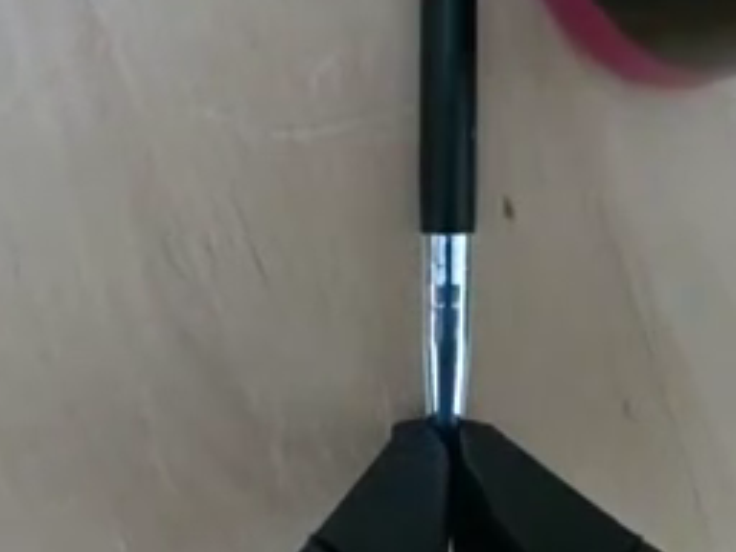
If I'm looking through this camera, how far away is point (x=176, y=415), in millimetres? Approximately 92 millimetres
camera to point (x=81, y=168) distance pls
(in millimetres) Approximately 87 millimetres
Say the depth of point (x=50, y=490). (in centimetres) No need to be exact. Approximately 9 centimetres
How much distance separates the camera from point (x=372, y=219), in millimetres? Approximately 92 millimetres
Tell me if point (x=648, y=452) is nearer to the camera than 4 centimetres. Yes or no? No
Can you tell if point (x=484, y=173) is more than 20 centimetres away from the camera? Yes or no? No
